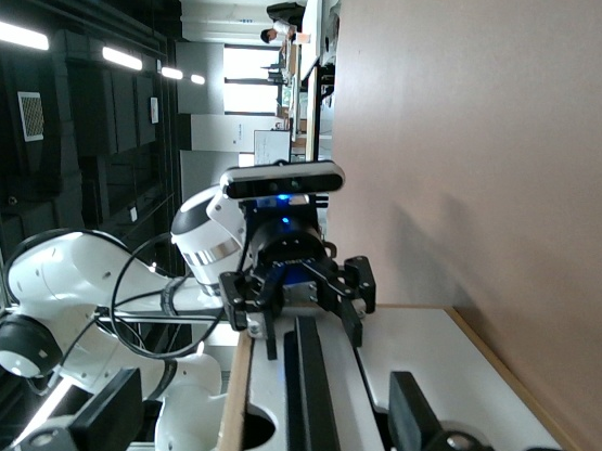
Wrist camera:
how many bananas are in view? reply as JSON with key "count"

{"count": 0}

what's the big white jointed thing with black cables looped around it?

a robot arm

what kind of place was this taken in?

indoor office or lab space

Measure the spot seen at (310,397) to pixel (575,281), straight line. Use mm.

171 mm

